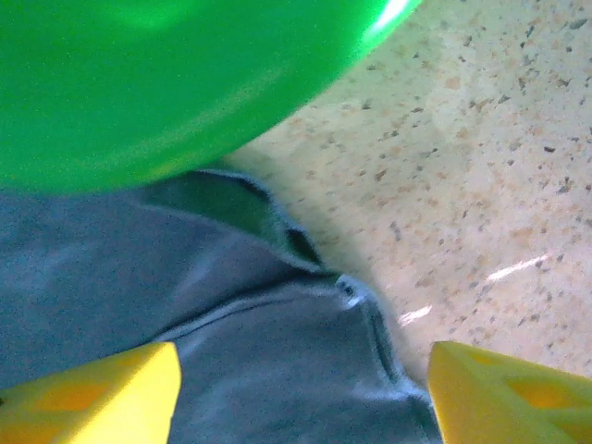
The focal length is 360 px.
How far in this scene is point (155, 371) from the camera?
0.081 metres

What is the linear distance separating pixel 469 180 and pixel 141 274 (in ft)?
0.505

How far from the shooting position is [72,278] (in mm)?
194

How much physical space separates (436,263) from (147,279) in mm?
136

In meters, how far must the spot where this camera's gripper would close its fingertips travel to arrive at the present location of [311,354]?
0.086

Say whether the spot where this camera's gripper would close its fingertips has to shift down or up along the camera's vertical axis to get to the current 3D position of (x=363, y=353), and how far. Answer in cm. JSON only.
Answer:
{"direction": "down", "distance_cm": 2.4}

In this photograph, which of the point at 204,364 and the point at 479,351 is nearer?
the point at 479,351

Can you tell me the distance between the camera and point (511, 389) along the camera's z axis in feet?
0.218

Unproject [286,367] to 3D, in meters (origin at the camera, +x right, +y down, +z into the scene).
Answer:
(-0.006, 0.071, 0.181)

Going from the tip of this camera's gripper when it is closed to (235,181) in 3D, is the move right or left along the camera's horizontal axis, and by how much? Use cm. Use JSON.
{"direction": "left", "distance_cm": 2.5}

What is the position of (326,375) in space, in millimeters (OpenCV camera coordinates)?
(14, 73, 177)

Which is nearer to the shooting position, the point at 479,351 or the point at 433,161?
the point at 479,351

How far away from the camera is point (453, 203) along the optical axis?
0.438 feet

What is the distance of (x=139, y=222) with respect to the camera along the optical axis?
169 millimetres

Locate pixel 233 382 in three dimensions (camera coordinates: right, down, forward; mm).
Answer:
(-34, 84, 194)

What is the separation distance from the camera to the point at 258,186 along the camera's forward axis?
13.7cm

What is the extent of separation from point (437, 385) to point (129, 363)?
72mm

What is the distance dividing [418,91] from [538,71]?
0.118ft

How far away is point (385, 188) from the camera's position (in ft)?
0.451

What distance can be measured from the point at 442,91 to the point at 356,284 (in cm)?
7.8

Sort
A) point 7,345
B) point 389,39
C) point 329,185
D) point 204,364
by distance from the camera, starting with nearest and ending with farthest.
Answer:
point 389,39, point 329,185, point 204,364, point 7,345

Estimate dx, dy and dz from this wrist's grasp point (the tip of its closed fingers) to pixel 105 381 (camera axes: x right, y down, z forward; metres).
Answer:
(-0.039, -0.004, -0.023)

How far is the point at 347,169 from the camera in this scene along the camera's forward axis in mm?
138

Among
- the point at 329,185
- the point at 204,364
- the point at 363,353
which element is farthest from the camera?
the point at 204,364

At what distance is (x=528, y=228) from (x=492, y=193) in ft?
0.062

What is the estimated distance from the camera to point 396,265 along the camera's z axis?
148 millimetres
